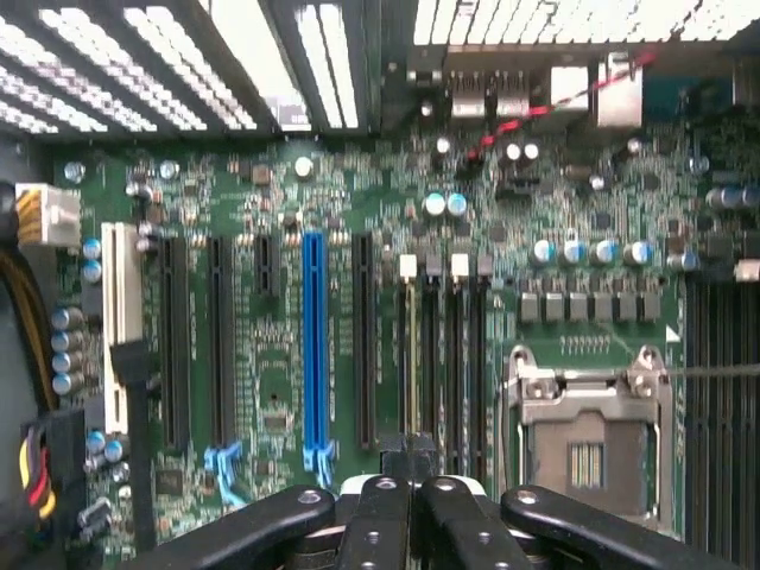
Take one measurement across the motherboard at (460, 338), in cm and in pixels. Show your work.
Real size: about 26.8 cm
Opposite edges: (58, 355), (683, 330)
Size in pixels = sqrt((683 - 58)^2 + (355 - 330)^2) = 625 px
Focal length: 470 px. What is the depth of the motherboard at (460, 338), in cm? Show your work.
Depth = focal length * real size / size in pixels = 470 * 26.8 / 625 = 20.2 cm
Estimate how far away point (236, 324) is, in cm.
20.3
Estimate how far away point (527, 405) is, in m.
0.20
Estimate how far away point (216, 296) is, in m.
0.20
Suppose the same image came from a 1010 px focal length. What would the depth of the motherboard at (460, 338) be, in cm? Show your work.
Depth = focal length * real size / size in pixels = 1010 * 26.8 / 625 = 43.3 cm
